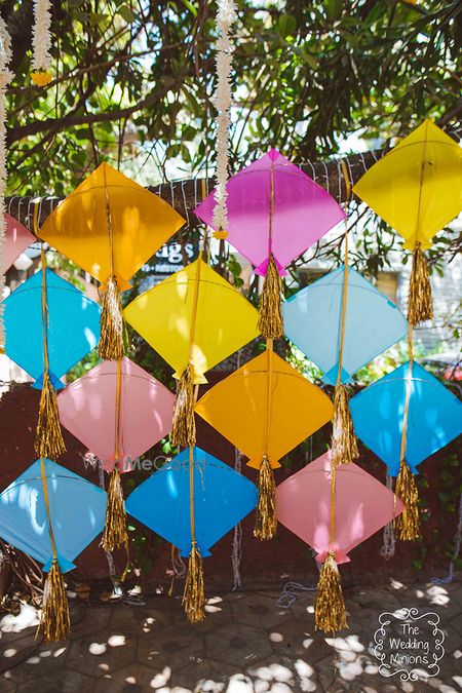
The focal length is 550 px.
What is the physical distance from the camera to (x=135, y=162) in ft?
28.2

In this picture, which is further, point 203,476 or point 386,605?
point 386,605

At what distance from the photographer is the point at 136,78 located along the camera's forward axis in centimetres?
260

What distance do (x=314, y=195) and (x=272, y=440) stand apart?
66 cm

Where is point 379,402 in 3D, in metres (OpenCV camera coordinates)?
(0.42, 0.16, 1.56)

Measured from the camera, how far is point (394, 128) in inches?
163

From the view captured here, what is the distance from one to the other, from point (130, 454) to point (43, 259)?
59 cm

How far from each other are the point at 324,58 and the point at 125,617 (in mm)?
2934

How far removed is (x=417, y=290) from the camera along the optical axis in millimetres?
1427

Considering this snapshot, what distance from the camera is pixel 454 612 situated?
2.86 metres

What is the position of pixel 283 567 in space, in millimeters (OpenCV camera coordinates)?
(304, 1268, 3182)

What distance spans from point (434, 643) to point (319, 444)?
1093 millimetres

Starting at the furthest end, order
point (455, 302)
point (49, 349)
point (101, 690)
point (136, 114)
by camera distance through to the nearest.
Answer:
point (455, 302) > point (136, 114) > point (101, 690) > point (49, 349)

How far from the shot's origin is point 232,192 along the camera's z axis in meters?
1.42

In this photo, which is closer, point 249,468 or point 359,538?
point 359,538

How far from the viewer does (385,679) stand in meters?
2.29

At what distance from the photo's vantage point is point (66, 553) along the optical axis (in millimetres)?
1545

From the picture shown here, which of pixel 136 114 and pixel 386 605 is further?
pixel 136 114

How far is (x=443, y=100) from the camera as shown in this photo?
261 cm

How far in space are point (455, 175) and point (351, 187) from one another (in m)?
0.26

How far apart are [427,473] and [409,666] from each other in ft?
3.79

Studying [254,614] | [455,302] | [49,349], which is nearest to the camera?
[49,349]

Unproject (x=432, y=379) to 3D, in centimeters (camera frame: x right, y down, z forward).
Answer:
(56, 9, 154)
